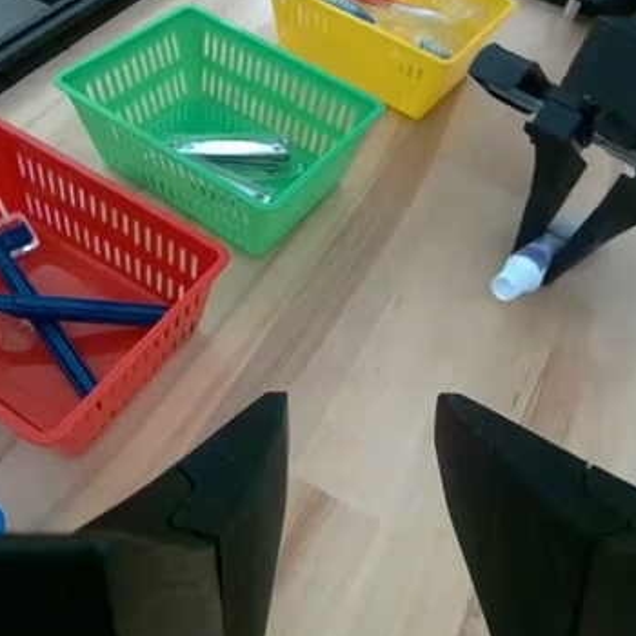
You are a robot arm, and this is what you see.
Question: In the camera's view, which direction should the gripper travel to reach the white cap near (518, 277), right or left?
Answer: right

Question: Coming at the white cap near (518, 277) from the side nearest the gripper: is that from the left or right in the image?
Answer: left

